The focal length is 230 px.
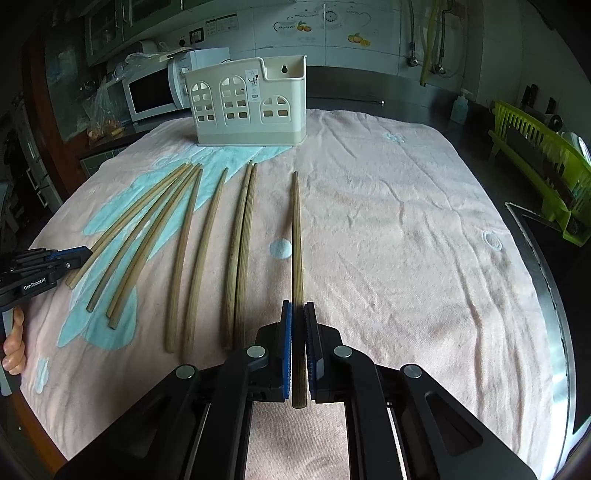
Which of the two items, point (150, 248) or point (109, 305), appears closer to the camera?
point (109, 305)

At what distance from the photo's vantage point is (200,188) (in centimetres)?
25.2

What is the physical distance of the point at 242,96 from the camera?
0.271 metres

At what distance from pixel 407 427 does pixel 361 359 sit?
31mm

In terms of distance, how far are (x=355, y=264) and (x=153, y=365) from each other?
16.7 cm

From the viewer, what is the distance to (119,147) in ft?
2.210

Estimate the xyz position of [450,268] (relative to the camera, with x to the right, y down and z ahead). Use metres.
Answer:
(0.135, 0.015, 0.163)

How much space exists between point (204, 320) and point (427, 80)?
1.181 meters

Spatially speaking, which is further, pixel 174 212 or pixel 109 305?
pixel 174 212

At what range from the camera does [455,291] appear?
14.8 centimetres

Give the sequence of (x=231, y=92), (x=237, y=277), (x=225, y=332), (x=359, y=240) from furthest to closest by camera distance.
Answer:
(x=231, y=92) > (x=359, y=240) > (x=237, y=277) > (x=225, y=332)

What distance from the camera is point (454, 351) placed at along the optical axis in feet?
0.379

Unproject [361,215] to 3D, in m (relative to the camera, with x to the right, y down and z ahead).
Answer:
(0.063, -0.033, 0.207)

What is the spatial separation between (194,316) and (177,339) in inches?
0.82

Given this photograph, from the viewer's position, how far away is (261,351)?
77mm

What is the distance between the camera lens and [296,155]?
29.7cm

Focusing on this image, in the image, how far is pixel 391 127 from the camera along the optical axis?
403mm

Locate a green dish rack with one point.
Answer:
(543, 163)

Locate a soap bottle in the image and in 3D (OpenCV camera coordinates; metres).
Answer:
[460,107], at (0.668, -0.579, 0.591)
